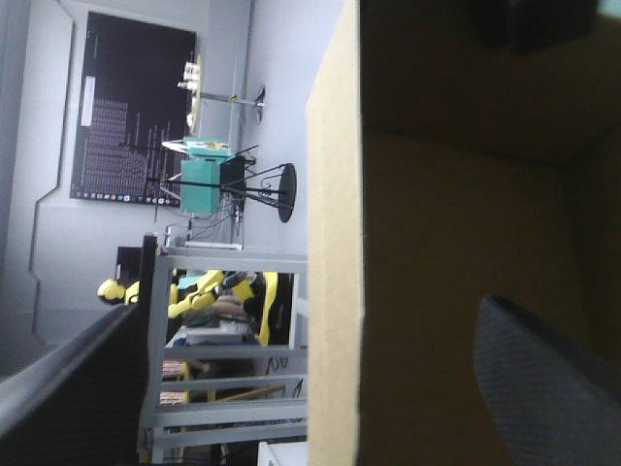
which one closer to camera, the point at (150, 319) or the point at (62, 80)? Reply in plain English.

Comparing how far the point at (150, 319) and the point at (62, 80) are from the camera, the nearer is the point at (150, 319).

Find the real distance, not the image one, between the point at (29, 265) and the point at (127, 157). Reply in plain English.

The straight-line distance between the point at (29, 265) and the point at (127, 157) is 4.7 feet.

What's the spatial distance between the point at (150, 319) and the point at (554, 435)? Reply in plain English.

The point at (150, 319) and the point at (554, 435) sit about 5.4 feet from each other.

Report the depth value at the point at (158, 387). Reply in plain English.

The point at (158, 387) is at a depth of 5.6 feet.

How much more depth does the point at (127, 157) have than the point at (173, 420)? Reply in plain English.

Behind the point at (173, 420), at a greater camera distance, sits the point at (127, 157), by 10.2 feet.

Ranking the point at (29, 265) and the point at (554, 435) by distance from the camera, which comes out farther? Reply in plain English.

Comparing how far the point at (29, 265) and the point at (554, 435) are from the camera, the farther is the point at (29, 265).

Compute the norm of the vector from the point at (173, 420) to the point at (62, 80). Reply in plain English.

The Euclidean distance from the point at (173, 420) to the point at (62, 80) measures 13.4 feet.

